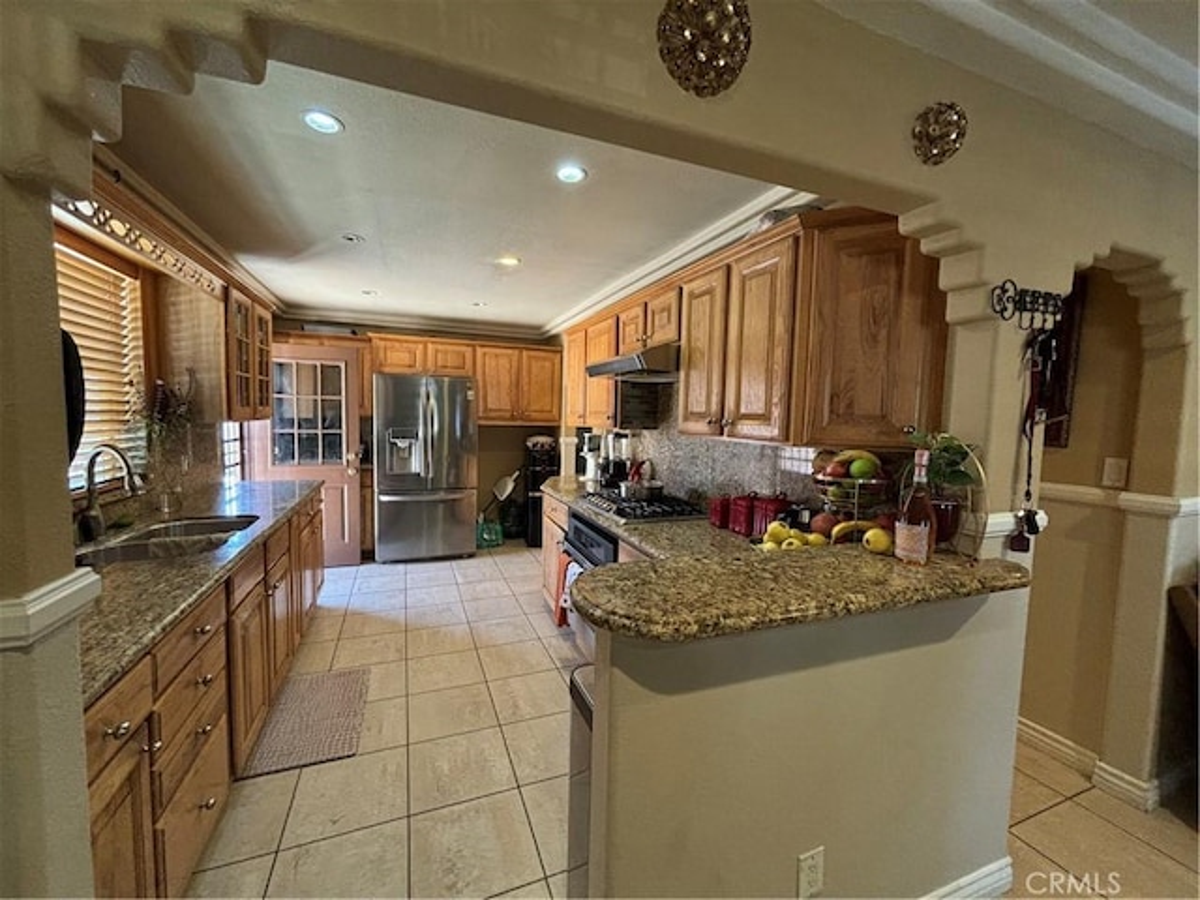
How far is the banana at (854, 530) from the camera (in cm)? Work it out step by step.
Opposite edges: (830, 532), (885, 531)
Physical size ≈ 18.2 cm
Size in pixels = √((885 − 830)² + (532 − 531)²) = 55 px
Focal length ≈ 490 px
Depth = focal length × physical size / size in pixels = 490 × 18.2 / 55 = 162.1 cm
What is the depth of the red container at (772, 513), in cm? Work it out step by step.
Opposite edges: (760, 495), (760, 536)
Physical size ≈ 19.1 cm
Size in pixels = 536 − 495 = 41 px
Depth = focal length × physical size / size in pixels = 490 × 19.1 / 41 = 228.3 cm
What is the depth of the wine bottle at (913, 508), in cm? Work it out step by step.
Opposite edges: (920, 449), (912, 564)
Physical size ≈ 31.8 cm
Size in pixels = √((920 − 912)² + (564 − 449)²) = 115 px
Depth = focal length × physical size / size in pixels = 490 × 31.8 / 115 = 135.5 cm
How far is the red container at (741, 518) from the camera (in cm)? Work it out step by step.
Opposite edges: (744, 494), (742, 536)
Physical size ≈ 20.2 cm
Size in pixels = √((744 − 742)² + (536 − 494)²) = 42 px
Depth = focal length × physical size / size in pixels = 490 × 20.2 / 42 = 235.7 cm
